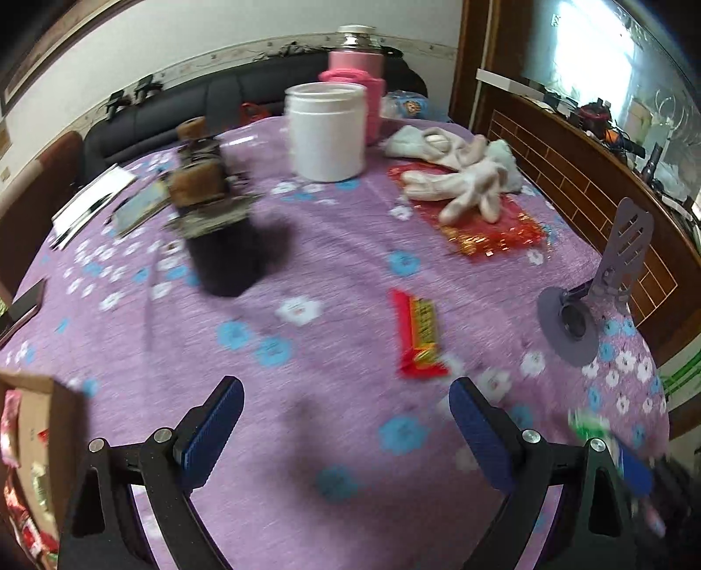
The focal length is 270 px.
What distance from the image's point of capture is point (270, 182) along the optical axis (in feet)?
0.91

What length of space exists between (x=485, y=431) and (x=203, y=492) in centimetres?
15.3

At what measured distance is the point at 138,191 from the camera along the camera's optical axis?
0.968ft

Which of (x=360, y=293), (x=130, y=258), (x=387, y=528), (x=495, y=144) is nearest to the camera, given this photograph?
(x=387, y=528)

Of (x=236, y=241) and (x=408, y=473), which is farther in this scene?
(x=236, y=241)

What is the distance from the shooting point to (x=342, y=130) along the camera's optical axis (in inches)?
9.05

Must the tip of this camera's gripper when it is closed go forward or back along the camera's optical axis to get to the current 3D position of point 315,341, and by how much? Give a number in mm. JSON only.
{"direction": "forward", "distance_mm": 41}

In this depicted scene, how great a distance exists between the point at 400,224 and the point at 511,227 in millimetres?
113

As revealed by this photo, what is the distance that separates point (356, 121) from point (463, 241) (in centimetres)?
16.1

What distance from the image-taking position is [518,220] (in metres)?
0.22

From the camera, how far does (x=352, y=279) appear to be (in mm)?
197

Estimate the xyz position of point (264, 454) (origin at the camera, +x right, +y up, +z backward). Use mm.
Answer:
(-47, -86, -130)

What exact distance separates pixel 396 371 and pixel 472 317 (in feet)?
0.22

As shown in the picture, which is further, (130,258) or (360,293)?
(130,258)

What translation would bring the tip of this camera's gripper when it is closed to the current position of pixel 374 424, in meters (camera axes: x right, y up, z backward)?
(0.016, -0.035, -0.012)

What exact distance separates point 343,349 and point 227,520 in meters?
0.13

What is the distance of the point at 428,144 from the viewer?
26.8 centimetres

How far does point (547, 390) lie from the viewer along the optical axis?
13.5 centimetres

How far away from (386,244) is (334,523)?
0.20m

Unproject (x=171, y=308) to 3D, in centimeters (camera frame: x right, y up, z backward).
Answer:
(-13.8, -0.5, -18.1)

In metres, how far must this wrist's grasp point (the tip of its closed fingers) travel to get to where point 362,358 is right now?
0.04

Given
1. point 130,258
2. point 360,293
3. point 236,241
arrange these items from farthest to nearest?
point 130,258
point 360,293
point 236,241

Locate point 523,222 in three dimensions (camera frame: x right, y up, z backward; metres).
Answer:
(0.178, 0.080, -0.220)

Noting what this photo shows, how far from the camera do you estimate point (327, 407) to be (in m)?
0.15

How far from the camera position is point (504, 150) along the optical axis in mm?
241

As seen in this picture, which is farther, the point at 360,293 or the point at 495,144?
the point at 495,144

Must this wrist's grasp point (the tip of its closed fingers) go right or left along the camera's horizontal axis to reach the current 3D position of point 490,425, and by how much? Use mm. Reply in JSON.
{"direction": "right", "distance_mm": 47}
